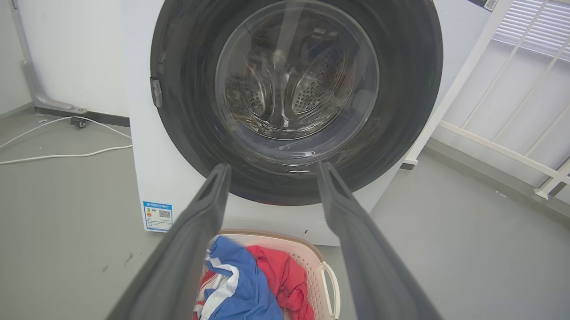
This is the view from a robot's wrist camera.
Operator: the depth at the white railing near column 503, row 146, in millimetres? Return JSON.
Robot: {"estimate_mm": 1559}
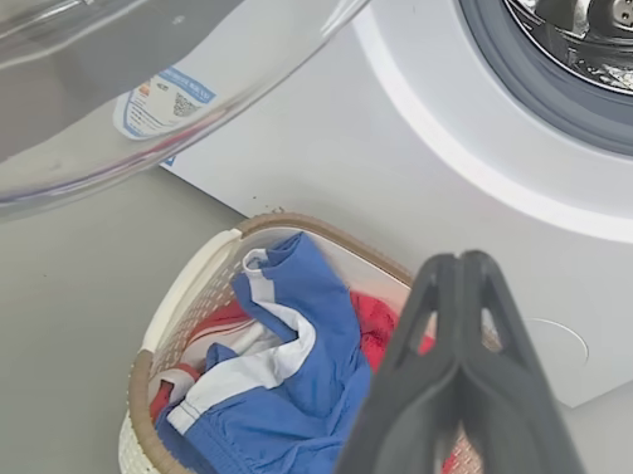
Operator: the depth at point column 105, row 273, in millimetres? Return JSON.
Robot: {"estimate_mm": 612}
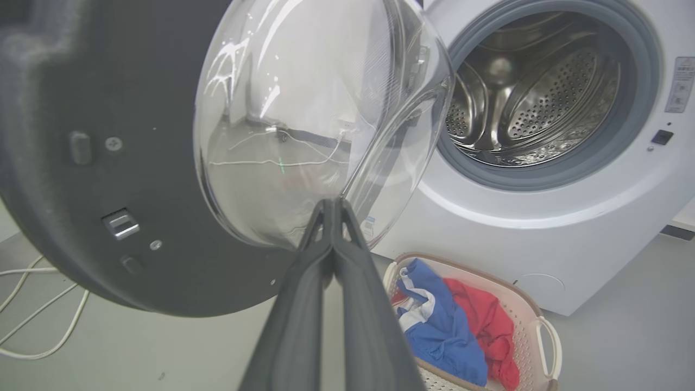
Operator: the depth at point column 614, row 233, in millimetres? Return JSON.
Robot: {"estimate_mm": 482}
